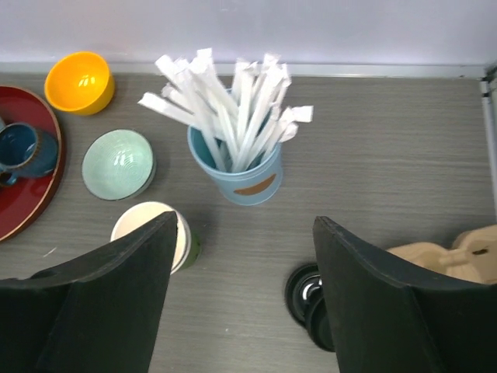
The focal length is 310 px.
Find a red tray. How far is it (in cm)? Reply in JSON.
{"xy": [25, 200], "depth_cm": 50.9}
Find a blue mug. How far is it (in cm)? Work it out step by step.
Position in the image: (21, 136)
Edge pixels: (29, 124), (29, 177)
Span in pixels = 177 - 124 = 53 px
Real span: about 8.4 cm
Distance = focal length * real span / span in pixels = 310 * 8.4 / 53 = 49.1 cm
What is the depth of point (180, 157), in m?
0.504
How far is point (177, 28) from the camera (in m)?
0.494
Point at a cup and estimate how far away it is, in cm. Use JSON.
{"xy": [140, 214], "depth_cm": 35.5}
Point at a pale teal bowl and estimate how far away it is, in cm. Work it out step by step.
Position in the image: (118, 171)
Edge pixels: (82, 173), (153, 156)
Span in pixels = sqrt((153 - 82)^2 + (173 - 156)^2) = 73 px
Real span: about 10.7 cm
Distance = focal length * real span / span in pixels = 310 * 10.7 / 73 = 45.4 cm
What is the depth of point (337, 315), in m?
0.108
